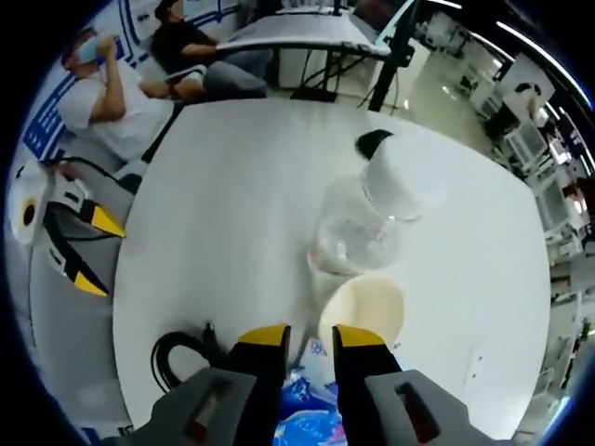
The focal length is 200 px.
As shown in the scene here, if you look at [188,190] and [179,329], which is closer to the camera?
[179,329]

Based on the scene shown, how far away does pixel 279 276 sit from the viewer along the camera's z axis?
216 mm

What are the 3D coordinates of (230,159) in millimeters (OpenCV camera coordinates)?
(-116, -108, 262)

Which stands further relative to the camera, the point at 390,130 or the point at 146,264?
the point at 390,130

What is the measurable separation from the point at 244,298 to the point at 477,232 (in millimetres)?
399

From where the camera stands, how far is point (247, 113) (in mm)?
299

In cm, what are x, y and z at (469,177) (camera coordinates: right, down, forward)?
(35.6, -12.1, 31.1)

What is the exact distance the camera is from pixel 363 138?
0.922ft

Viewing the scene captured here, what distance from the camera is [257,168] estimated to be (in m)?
0.260

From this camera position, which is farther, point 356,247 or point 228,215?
point 228,215

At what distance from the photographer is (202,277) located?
206 mm

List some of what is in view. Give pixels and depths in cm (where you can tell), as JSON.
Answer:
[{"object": "bottle", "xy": [372, 214], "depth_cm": 8.5}, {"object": "cup", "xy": [363, 311]}]

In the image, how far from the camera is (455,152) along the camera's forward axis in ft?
1.081

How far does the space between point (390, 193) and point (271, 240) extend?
0.592ft

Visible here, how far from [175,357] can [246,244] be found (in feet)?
0.591

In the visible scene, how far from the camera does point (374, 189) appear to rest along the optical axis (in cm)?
7.2

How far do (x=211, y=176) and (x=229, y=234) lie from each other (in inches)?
3.82

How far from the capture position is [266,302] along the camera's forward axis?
8.09 inches
